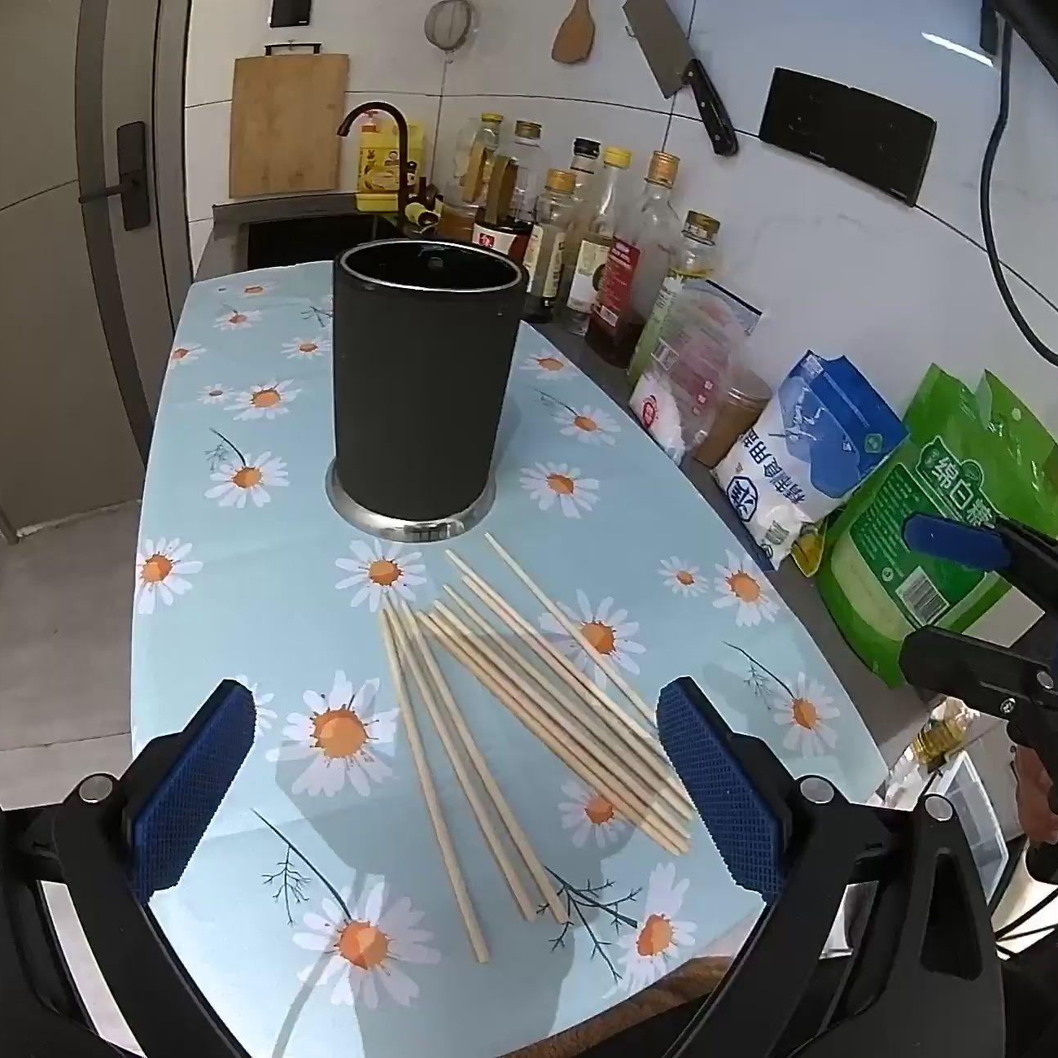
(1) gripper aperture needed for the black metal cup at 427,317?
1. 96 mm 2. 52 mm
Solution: 1
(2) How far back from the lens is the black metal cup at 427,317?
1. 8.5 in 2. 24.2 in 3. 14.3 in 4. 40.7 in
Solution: 1
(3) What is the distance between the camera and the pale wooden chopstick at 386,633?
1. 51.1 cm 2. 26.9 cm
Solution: 2
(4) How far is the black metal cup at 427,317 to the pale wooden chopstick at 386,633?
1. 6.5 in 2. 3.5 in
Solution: 1
